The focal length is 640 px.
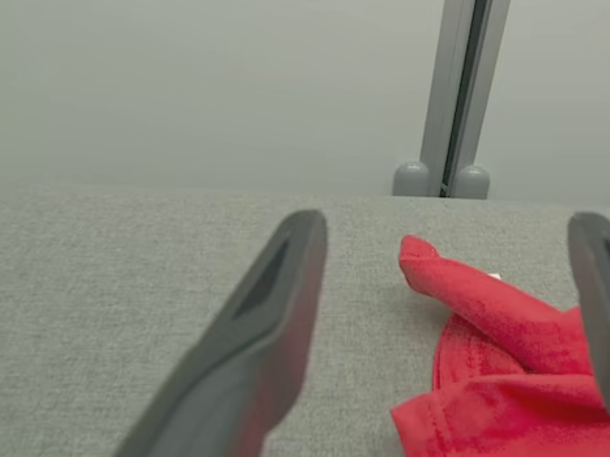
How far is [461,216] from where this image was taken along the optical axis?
384mm

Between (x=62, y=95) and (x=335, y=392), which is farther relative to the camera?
(x=62, y=95)

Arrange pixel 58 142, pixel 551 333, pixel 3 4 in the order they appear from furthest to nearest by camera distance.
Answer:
1. pixel 58 142
2. pixel 3 4
3. pixel 551 333

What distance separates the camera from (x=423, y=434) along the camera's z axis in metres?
0.211

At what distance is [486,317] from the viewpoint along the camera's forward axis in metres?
0.249

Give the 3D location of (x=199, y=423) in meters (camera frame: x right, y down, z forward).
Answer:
(-0.011, 0.021, 0.073)

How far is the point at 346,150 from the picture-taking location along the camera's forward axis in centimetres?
70.1

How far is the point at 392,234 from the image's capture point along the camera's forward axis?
35.9 cm

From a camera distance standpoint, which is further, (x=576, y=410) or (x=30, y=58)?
(x=30, y=58)

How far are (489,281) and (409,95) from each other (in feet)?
1.428

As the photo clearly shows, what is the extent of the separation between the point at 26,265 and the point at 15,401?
8.8 centimetres

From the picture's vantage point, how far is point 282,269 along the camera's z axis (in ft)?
0.309

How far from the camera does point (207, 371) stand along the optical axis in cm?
8.0

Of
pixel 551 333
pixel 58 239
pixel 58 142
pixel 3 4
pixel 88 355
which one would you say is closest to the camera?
pixel 551 333

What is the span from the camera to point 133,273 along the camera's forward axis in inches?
12.65

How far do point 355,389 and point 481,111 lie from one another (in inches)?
19.17

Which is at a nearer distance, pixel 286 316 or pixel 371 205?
pixel 286 316

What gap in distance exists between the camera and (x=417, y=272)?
27.0 centimetres

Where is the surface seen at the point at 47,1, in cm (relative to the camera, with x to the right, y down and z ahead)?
(-22.8, -20.6, 63.4)

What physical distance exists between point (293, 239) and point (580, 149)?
2.192ft

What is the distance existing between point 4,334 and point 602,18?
581 mm

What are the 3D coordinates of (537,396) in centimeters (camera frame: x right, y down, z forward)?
(7.8, 5.8, 20.8)

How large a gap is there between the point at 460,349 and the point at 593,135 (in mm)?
510
